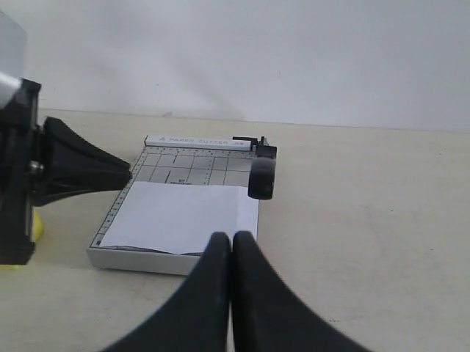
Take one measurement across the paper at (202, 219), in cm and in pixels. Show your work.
Physical span ≈ 17.1 cm
Edge pixels: (116, 215), (257, 222)
Apparent span = √((257 - 116)² + (222 - 215)²) = 141 px
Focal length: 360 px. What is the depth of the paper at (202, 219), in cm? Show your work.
Distance = focal length · physical span / apparent span = 360 · 17.1 / 141 = 43.7 cm
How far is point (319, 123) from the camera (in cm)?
68.5
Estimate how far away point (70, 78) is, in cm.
70.3
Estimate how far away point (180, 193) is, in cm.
47.2
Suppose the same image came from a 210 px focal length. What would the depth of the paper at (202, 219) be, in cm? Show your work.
Distance = focal length · physical span / apparent span = 210 · 17.1 / 141 = 25.5 cm
